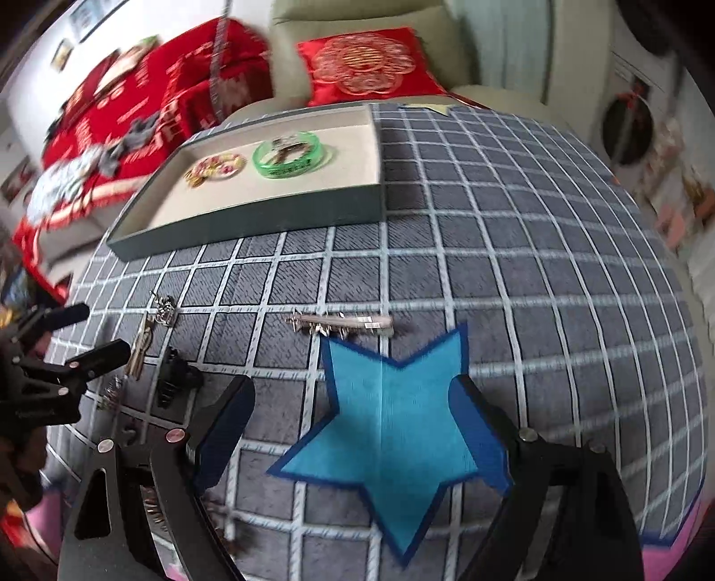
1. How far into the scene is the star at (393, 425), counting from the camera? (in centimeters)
Around 12.9 centimeters.
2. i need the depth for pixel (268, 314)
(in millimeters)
It's roughly 171 millimeters from the lens.
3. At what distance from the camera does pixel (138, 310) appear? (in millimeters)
Somewhere near 191 millimeters.
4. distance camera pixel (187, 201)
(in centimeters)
Approximately 26.2 centimeters.
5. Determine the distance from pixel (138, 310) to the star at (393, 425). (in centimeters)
~22.5 centimeters
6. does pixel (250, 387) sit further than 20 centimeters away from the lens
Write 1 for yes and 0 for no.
0
